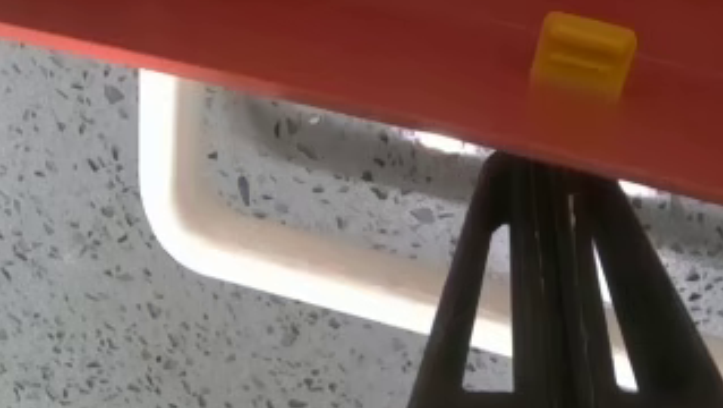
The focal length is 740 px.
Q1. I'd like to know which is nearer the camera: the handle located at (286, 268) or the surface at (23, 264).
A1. handle located at (286, 268)

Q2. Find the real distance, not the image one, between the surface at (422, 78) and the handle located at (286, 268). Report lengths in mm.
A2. 55

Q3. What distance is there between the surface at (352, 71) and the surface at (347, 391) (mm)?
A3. 122

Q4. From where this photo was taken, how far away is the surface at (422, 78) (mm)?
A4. 109

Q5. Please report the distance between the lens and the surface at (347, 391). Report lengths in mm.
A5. 207

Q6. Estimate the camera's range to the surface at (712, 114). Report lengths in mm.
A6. 119

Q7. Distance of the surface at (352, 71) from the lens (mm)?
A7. 107

